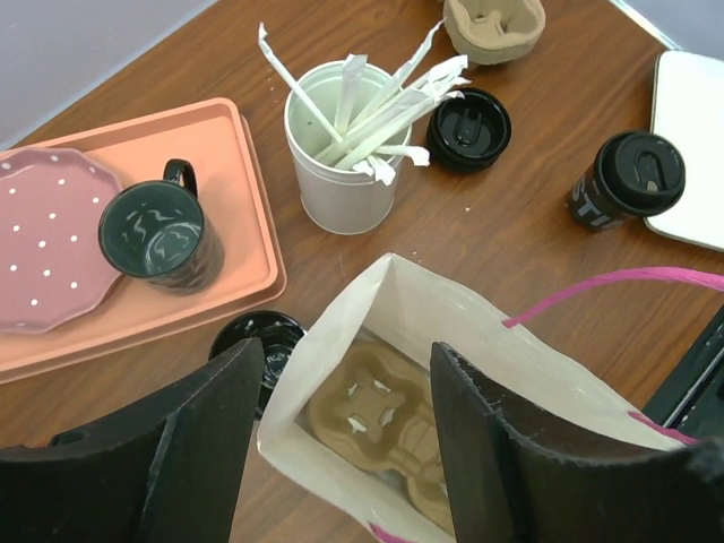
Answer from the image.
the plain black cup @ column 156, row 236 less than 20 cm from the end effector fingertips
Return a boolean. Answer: false
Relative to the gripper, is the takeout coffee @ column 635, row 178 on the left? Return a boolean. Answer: false
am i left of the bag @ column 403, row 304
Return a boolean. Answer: true
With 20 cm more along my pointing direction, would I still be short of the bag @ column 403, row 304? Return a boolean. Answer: false
